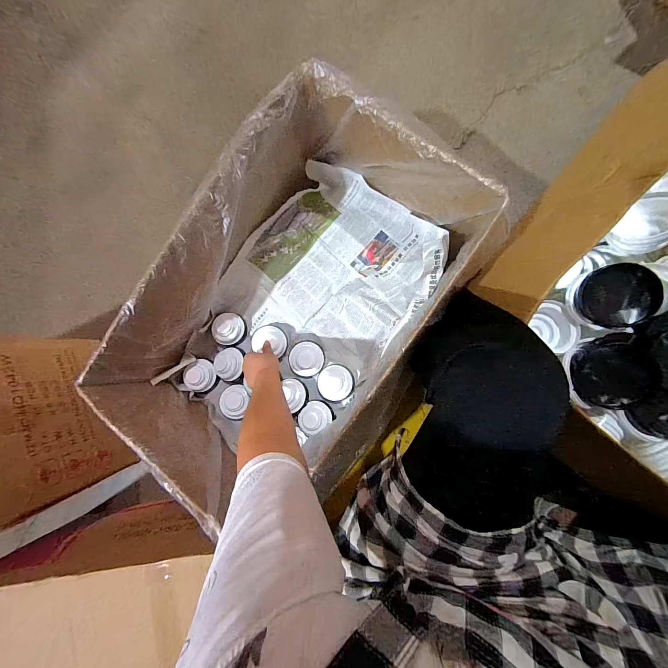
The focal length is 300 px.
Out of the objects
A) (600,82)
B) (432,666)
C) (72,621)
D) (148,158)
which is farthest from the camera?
(148,158)

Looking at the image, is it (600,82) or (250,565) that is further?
(600,82)

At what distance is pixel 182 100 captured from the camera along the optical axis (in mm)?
974

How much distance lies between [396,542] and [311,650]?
0.211 m

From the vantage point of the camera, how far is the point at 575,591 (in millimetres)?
338

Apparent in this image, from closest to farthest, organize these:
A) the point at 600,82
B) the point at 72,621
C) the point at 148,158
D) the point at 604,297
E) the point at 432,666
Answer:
the point at 432,666, the point at 604,297, the point at 72,621, the point at 600,82, the point at 148,158

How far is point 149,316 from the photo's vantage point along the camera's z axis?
21.69 inches

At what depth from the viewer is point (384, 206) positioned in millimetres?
707

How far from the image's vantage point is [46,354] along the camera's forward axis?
2.296 ft

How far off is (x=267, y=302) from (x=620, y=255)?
66.6cm

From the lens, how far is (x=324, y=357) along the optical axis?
0.726 metres

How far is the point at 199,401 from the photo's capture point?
694mm

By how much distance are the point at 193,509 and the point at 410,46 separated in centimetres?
120.6

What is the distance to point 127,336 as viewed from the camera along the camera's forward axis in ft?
1.768

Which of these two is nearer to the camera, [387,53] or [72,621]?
[72,621]

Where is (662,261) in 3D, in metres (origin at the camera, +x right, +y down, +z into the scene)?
(0.455, -0.100, 0.422)

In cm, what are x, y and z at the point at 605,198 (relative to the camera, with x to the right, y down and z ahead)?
(39.6, -19.8, 44.5)

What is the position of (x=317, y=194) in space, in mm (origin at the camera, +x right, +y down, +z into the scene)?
(-41, -334, 722)

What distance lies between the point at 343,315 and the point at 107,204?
0.831 metres

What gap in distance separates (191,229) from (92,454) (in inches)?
23.79

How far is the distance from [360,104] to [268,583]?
60.4cm

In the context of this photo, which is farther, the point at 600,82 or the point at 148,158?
the point at 148,158

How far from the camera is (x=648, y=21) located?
2.516 ft
